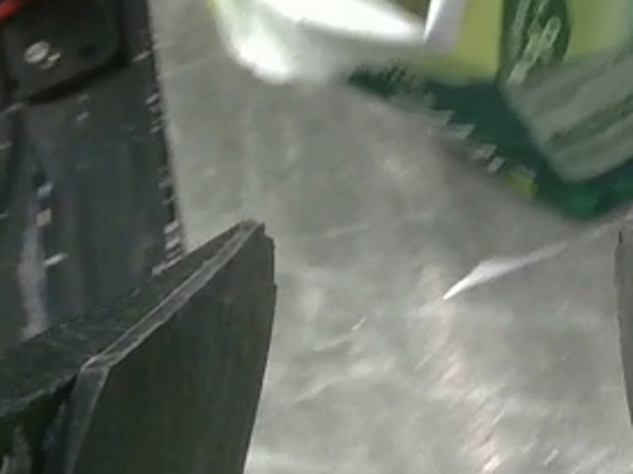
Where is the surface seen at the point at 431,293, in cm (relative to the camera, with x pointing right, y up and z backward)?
(4.1, -2.0, -32.7)

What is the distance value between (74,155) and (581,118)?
0.246 m

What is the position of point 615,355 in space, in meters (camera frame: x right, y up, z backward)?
(0.098, -0.039, -0.290)

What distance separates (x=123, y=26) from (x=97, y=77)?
2.7cm

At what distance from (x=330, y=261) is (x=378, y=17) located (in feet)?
0.733

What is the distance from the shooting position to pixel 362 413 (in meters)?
0.324

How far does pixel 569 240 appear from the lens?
30.9 centimetres

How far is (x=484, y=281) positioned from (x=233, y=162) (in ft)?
0.403

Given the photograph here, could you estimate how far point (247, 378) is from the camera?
0.142 meters

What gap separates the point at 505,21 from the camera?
0.136 m

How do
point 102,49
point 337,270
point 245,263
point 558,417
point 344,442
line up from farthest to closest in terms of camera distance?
1. point 102,49
2. point 337,270
3. point 344,442
4. point 558,417
5. point 245,263

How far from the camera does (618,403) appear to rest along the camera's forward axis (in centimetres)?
28.6

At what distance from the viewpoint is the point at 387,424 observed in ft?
1.045

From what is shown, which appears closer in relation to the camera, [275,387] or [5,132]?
[275,387]

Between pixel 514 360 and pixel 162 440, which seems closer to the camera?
pixel 162 440

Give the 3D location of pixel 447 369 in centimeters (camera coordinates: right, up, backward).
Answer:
(4.5, -4.5, -31.5)

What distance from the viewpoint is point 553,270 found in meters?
0.309

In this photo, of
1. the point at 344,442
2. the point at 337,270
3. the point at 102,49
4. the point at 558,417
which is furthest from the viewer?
the point at 102,49

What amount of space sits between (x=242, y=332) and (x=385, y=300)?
7.85 inches

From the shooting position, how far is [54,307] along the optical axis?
39.4 centimetres

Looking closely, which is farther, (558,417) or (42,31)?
(42,31)

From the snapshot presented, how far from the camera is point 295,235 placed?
35.9cm

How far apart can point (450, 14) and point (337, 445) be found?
224 mm
